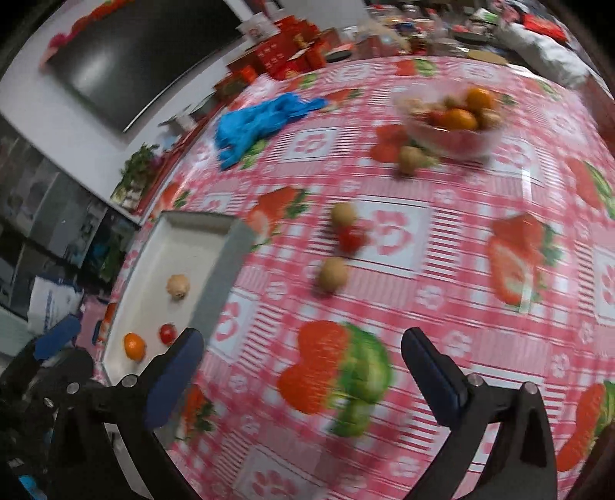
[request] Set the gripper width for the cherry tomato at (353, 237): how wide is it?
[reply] 23 millimetres
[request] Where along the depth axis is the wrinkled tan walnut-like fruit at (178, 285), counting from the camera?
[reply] 250 millimetres
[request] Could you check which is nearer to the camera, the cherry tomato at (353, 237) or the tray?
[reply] the cherry tomato
